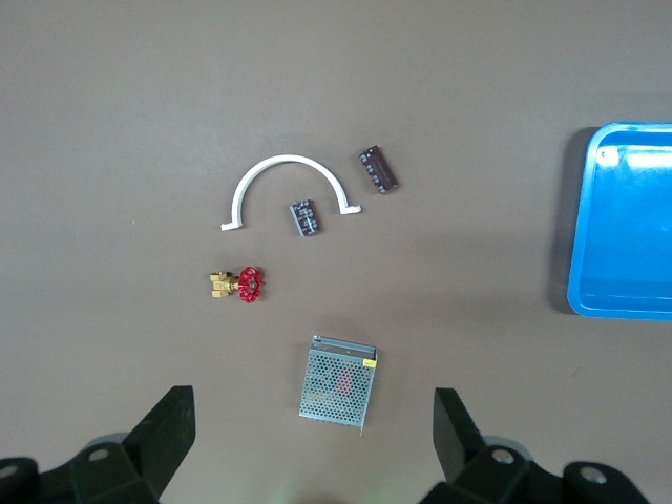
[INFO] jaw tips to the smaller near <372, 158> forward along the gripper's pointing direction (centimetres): 40.4
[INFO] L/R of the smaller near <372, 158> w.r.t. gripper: right
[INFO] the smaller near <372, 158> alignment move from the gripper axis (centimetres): right: 5.4; up: 16.1
